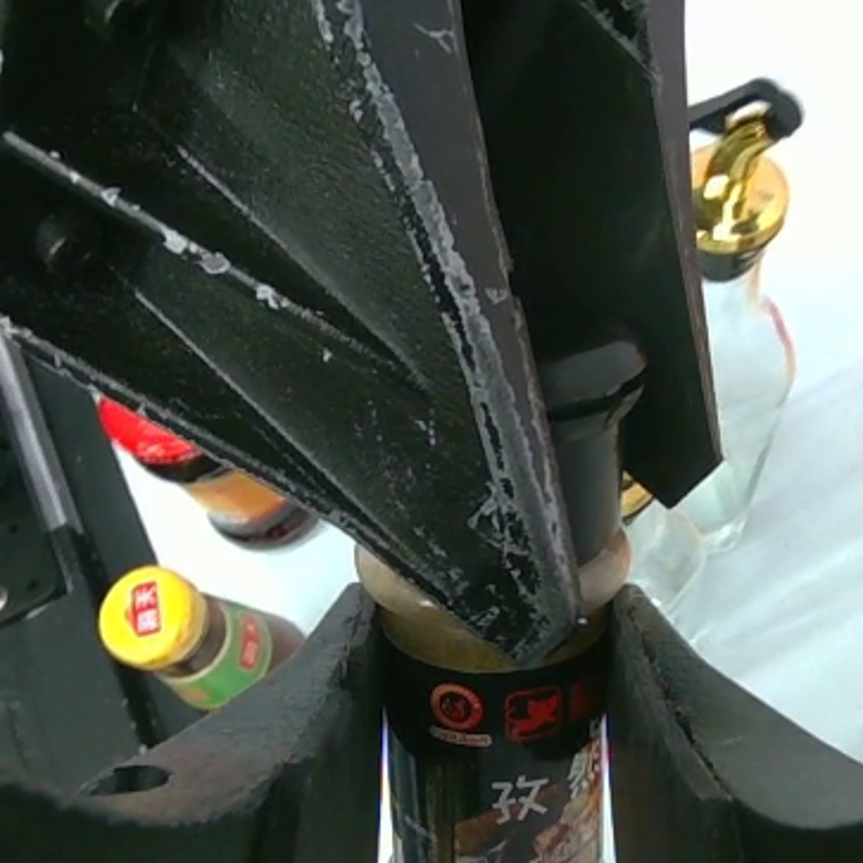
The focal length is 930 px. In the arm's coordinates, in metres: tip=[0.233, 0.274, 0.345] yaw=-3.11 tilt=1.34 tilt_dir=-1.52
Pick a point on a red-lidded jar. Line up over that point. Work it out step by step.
Red-lidded jar: at (253, 517)
Going straight down, the gripper lands at: (502, 598)
Offset right in the image ≈ -0.155 m
Offset up in the image ≈ 0.145 m
Image right, in the arm's axes = (cos(yaw), sin(yaw)) = (cos(-3.11), sin(-3.11)) = (-1.000, -0.032)
Image up, in the arm's axes = (-sin(yaw), cos(yaw)) = (0.032, -1.000)
Move = offset right * image right + offset up * image up = -0.155 * (-1.000, -0.032) + 0.145 * (0.032, -1.000) = (0.160, -0.140) m
Goal = tip + move = (0.233, 0.274) + (0.160, -0.140) = (0.393, 0.134) m
Distance to move = sqrt(0.160^2 + (-0.140)^2) = 0.213 m
Lined up before moving (within 0.02 m)? 0.213 >= 0.02, so no
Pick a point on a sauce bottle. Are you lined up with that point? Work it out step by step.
Sauce bottle: at (210, 647)
Going straight down, the gripper lands at: (502, 598)
Offset right in the image ≈ -0.119 m
Offset up in the image ≈ 0.043 m (measured in the arm's xy plane; from this camera angle, the point appears below the landing spot)
Image right, in the arm's axes = (cos(yaw), sin(yaw)) = (cos(-3.11), sin(-3.11)) = (-1.000, -0.032)
Image up, in the arm's axes = (-sin(yaw), cos(yaw)) = (0.032, -1.000)
Move = offset right * image right + offset up * image up = -0.119 * (-1.000, -0.032) + 0.043 * (0.032, -1.000) = (0.120, -0.039) m
Goal = tip + move = (0.233, 0.274) + (0.120, -0.039) = (0.353, 0.235) m
Distance to move = sqrt(0.120^2 + (-0.039)^2) = 0.126 m
Lined up (within 0.02 m)? 0.126 >= 0.02, so no
